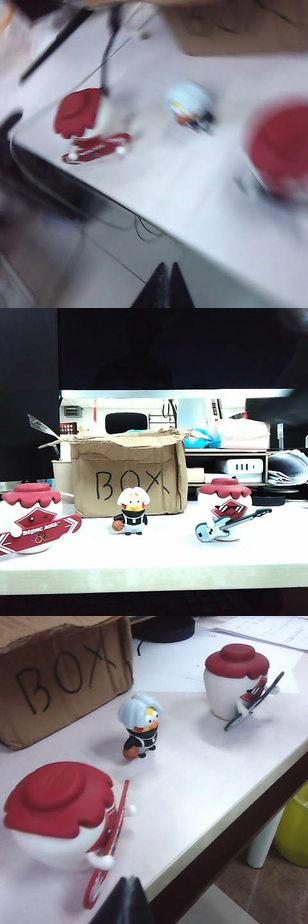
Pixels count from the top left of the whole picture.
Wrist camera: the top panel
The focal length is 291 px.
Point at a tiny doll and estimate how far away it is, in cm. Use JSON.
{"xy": [191, 106], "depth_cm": 28.1}
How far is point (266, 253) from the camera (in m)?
0.222
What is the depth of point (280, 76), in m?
0.314
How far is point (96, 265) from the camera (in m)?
1.243
